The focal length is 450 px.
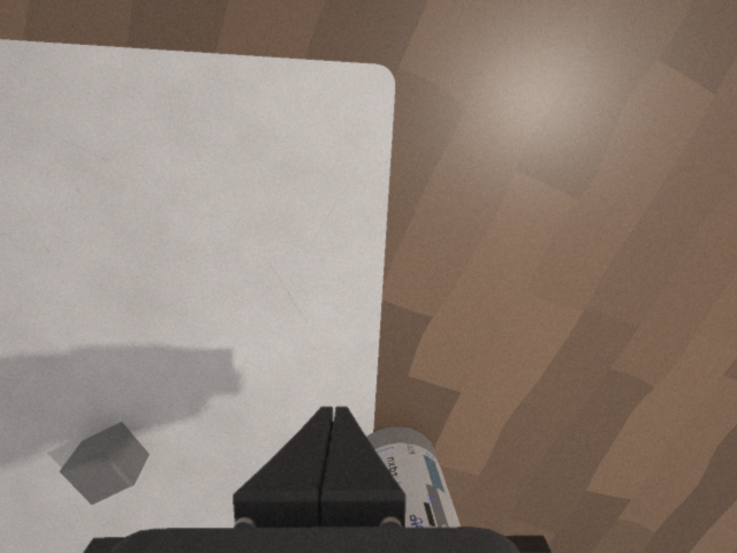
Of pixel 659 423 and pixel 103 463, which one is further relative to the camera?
pixel 659 423

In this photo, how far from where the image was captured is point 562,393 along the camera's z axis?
28.4 cm

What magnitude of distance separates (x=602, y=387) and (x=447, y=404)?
10.0 centimetres

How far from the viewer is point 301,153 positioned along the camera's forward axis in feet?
0.72

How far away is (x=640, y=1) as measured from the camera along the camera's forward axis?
0.698 ft

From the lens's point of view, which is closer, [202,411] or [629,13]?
[629,13]

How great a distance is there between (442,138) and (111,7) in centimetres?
15.7

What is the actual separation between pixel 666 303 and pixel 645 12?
0.519 ft

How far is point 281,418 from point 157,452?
7.6 cm

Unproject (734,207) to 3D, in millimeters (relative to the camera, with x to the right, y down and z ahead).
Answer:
(204, -38, 253)

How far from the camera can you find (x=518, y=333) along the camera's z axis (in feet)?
0.87

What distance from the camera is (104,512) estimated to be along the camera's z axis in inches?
10.93

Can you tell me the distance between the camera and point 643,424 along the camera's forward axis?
11.76 inches

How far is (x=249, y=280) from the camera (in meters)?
0.24

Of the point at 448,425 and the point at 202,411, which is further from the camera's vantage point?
the point at 448,425

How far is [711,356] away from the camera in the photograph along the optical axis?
0.29m

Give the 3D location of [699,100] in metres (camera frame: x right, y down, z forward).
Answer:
(0.169, -0.090, 0.231)
